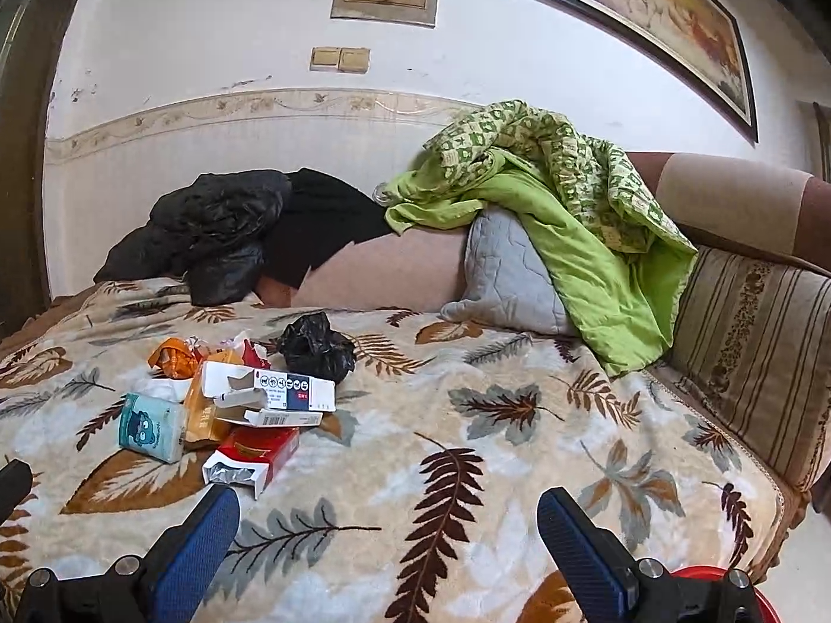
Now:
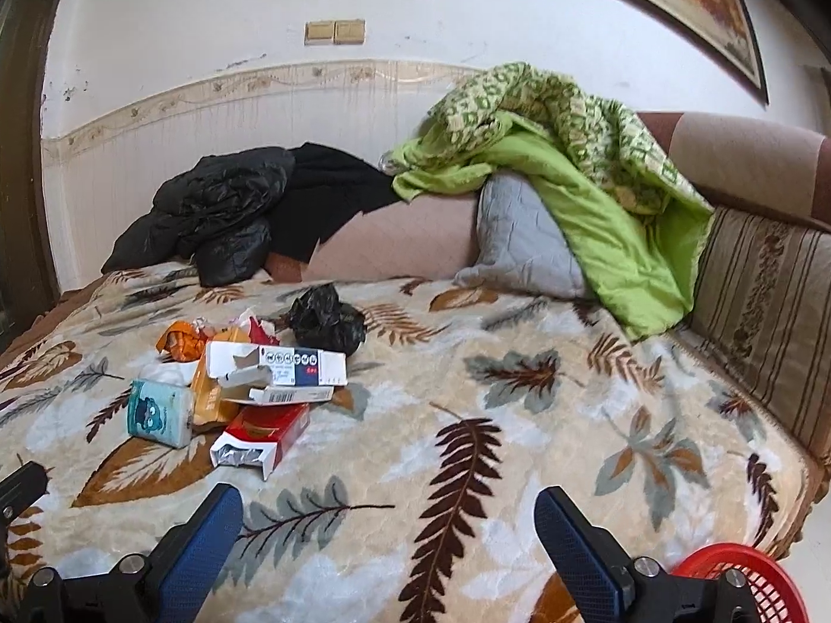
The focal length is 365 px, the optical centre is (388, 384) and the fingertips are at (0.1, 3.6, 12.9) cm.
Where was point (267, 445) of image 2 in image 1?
[259, 465]
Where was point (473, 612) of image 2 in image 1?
out of view
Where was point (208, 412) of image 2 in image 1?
[201, 429]
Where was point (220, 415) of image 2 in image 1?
[213, 434]
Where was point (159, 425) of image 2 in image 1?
[151, 439]
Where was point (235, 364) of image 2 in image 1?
[230, 384]
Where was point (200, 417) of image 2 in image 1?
[192, 434]
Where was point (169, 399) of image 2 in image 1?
[164, 414]
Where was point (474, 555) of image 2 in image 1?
[456, 575]
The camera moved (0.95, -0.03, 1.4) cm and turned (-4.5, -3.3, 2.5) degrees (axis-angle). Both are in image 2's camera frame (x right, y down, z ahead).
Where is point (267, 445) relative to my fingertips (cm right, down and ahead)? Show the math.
Same point in image 1: (259, 465)
Lens distortion: too large to triangulate
Depth by eye ≈ 27.4 cm
Right of the camera ≈ -9.6 cm
Down from the camera ≈ 4.8 cm
From the fingertips = (right, down, depth) − fingertips = (-9.6, 4.8, 27.4) − (0.1, 3.6, 12.9) = (-9.7, 1.2, 14.5) cm
Would the fingertips close on that exact spot? no
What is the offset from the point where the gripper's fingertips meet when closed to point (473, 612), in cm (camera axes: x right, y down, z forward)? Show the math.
Same point in image 1: out of view, so can't triangulate
Depth by eye ≈ 18.9 cm
Right of the camera ≈ 5.2 cm
Down from the camera ≈ 14.1 cm
From the fingertips = (right, down, depth) − fingertips = (5.2, 14.1, 18.9) − (0.1, 3.6, 12.9) = (5.1, 10.5, 6.0) cm
Would the fingertips close on that exact spot? no
